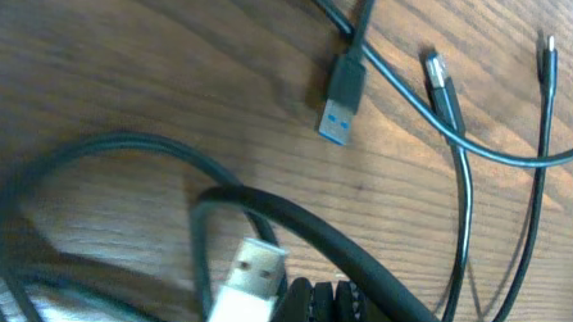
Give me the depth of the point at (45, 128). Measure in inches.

approximately 4.6 inches

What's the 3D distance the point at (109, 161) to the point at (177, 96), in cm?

approximately 2.7 centimetres

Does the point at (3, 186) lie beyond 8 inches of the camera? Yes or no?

no

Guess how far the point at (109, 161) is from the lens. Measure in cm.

approximately 12.5 centimetres

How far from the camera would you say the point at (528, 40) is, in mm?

approximately 209 millimetres

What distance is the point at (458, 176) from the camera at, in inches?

approximately 7.7 inches

